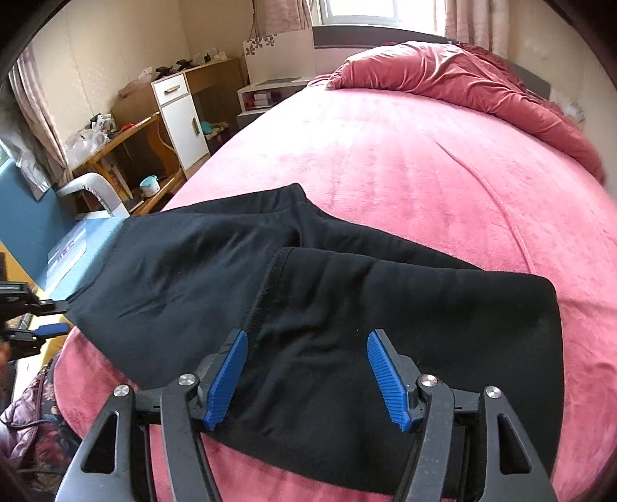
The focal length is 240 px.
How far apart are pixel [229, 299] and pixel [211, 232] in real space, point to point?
9.7cm
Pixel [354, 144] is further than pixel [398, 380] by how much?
31.2cm
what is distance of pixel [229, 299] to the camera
21.1cm
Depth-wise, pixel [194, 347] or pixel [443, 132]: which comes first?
pixel [194, 347]
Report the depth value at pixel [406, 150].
36.5cm
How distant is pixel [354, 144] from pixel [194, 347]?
40.7cm
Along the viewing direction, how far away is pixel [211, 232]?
26.2cm
